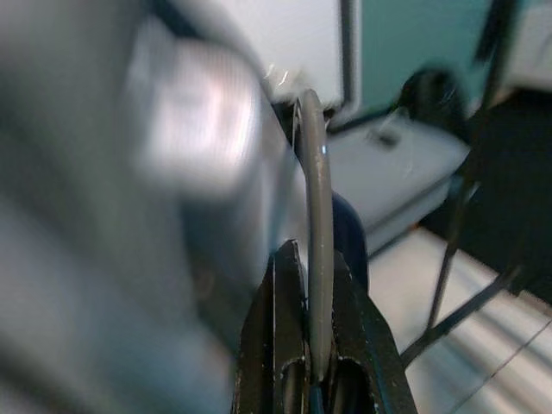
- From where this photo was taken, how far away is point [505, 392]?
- Around 0.775m
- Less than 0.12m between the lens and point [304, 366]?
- Yes
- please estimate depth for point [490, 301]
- Around 0.869m
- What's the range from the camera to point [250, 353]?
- Around 0.066m
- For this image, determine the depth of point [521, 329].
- Around 0.830m
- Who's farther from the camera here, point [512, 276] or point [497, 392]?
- Point [512, 276]
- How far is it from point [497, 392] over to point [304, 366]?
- Around 0.951m
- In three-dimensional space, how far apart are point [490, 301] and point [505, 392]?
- Around 0.202m
